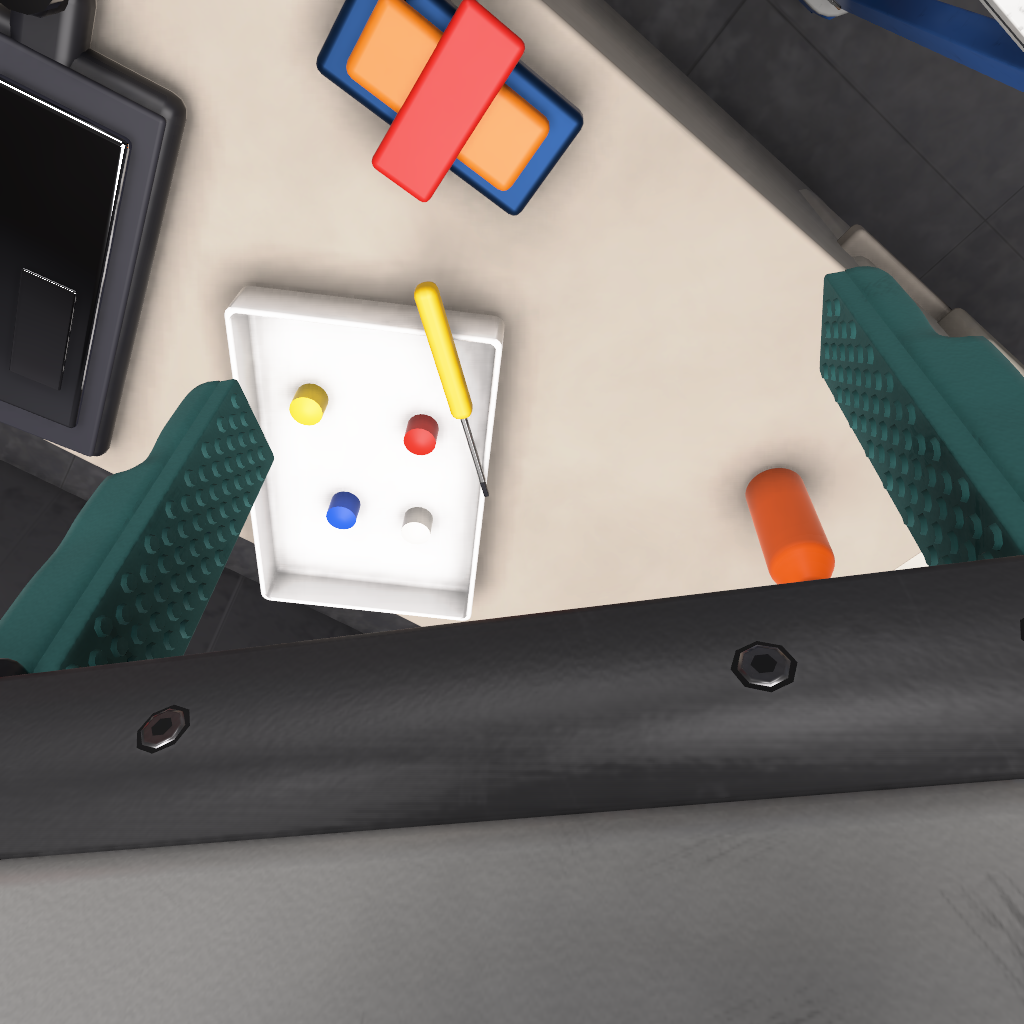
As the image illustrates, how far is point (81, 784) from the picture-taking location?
6.4 centimetres

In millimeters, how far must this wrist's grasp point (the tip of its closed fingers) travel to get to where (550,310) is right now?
572

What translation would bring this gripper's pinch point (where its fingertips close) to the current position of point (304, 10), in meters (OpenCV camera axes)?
(-0.153, -0.337, 0.410)

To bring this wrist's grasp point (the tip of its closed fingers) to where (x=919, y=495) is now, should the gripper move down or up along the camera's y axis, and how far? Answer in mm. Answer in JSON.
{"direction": "down", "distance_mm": 25}

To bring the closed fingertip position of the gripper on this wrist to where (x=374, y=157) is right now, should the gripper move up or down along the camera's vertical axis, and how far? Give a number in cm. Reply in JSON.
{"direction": "up", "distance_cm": 23.1}

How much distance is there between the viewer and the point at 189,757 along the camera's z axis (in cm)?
6.4

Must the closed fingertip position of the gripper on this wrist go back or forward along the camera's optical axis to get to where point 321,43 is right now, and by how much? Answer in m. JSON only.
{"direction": "forward", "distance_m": 0.423}

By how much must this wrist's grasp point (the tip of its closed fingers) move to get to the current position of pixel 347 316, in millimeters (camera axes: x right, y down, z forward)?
(-144, -142, 516)

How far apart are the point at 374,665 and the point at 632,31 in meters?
1.303

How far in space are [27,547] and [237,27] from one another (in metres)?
1.540

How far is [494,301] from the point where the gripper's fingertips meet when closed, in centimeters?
57.0

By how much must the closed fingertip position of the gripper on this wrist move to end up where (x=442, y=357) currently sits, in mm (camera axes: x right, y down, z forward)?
(-61, -104, 503)

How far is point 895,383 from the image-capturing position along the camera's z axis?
109 millimetres

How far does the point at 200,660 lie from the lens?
0.072 m

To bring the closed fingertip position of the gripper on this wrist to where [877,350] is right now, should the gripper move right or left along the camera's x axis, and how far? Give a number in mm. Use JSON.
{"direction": "right", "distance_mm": 52}

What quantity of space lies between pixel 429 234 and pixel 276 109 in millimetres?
148

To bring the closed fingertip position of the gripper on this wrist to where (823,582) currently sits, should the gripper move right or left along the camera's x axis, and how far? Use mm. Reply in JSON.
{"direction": "right", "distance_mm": 24}

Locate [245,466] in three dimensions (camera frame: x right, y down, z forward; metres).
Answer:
(-0.052, -0.009, 0.151)

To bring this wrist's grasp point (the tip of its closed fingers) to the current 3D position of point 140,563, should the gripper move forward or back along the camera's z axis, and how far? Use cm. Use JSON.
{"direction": "back", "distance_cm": 3.5}

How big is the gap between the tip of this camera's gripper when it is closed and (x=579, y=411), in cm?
62.3
